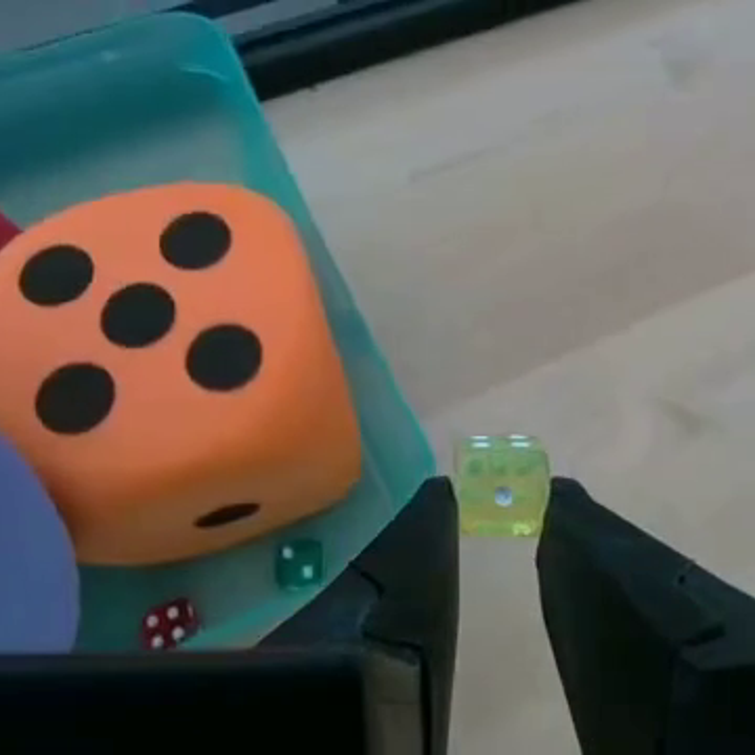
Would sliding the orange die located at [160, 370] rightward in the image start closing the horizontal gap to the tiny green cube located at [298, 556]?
Yes
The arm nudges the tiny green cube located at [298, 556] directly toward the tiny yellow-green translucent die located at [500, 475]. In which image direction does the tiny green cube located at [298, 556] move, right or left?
Right
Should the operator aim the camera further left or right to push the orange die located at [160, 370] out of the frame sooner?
Right
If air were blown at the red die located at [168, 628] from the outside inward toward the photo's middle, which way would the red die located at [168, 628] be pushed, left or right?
Right
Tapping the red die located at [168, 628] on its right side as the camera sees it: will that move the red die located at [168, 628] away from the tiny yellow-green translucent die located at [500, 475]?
Yes
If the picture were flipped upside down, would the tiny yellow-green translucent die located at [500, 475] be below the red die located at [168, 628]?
Yes
